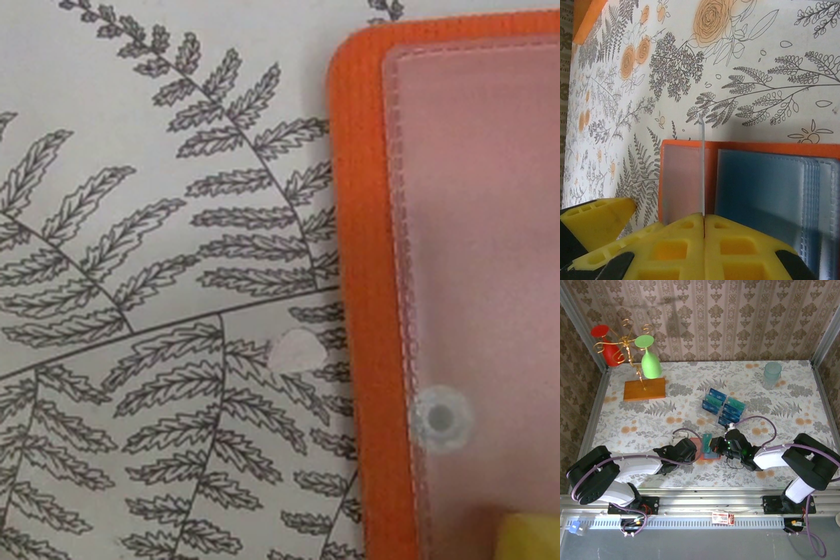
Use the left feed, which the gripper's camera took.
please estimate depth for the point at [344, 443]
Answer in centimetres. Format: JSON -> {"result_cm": 10.1}
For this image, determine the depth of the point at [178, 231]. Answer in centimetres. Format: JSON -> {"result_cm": 10.4}
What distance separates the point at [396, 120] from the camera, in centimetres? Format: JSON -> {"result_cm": 10.5}
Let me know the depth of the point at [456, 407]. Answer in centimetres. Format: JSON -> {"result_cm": 10.2}
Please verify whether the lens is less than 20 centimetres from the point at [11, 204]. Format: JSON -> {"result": true}
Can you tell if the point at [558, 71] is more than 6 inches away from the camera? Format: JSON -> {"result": false}
